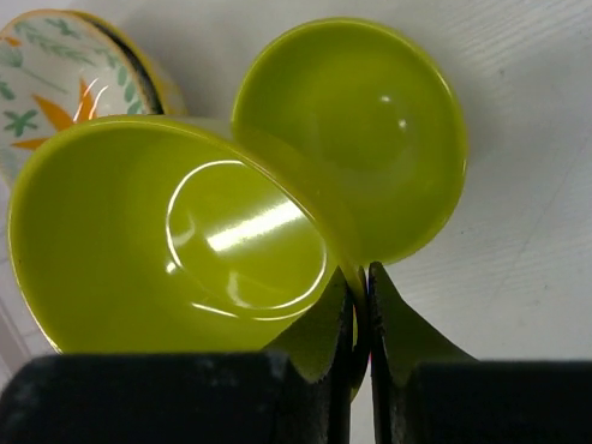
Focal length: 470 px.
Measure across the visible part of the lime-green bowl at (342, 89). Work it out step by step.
Real span ~ 10.4 cm
Edges: (280, 37), (448, 216)
Apparent span = sqrt((448 - 280)**2 + (216 - 37)**2) = 245 px
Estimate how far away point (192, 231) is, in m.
0.178
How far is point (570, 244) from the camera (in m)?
0.242
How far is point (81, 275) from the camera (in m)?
0.161
